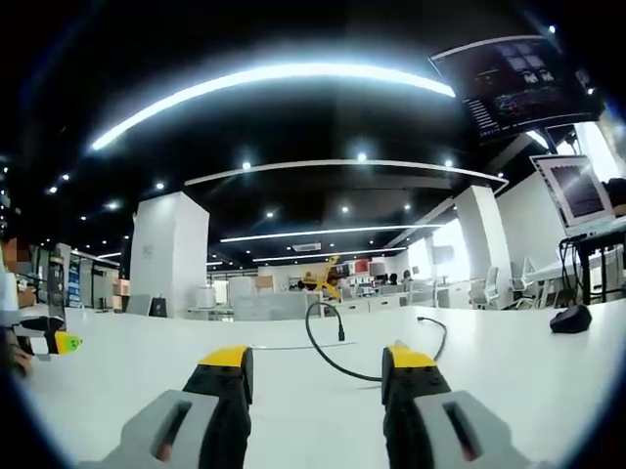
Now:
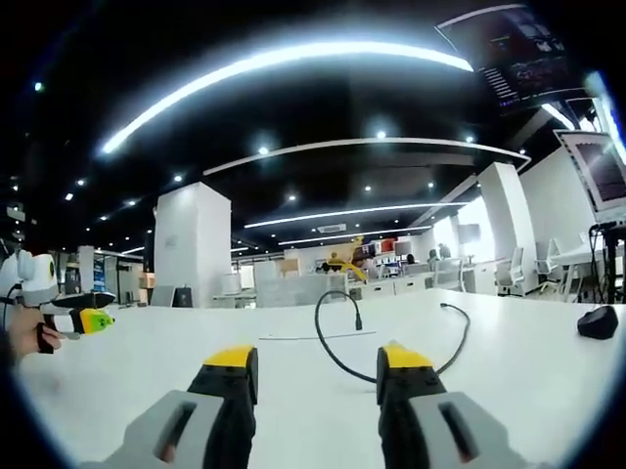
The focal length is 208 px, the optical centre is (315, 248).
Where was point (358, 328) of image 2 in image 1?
[341, 339]
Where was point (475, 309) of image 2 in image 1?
[452, 320]
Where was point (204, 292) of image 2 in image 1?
[179, 304]
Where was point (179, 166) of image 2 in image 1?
[163, 173]
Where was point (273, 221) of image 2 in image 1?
[249, 237]
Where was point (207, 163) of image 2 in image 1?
[190, 173]
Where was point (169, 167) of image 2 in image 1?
[153, 173]
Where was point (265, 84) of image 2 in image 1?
[256, 99]
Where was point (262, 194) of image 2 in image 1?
[241, 209]
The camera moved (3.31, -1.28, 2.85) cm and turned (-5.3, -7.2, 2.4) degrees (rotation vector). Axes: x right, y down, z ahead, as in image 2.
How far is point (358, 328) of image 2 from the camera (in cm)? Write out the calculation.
In image 1: (341, 339)
Lens distortion: too large to triangulate
Depth: about 48.6 cm
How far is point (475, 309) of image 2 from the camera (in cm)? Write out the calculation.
In image 1: (452, 320)
Lens distortion: too large to triangulate
Depth: about 43.3 cm
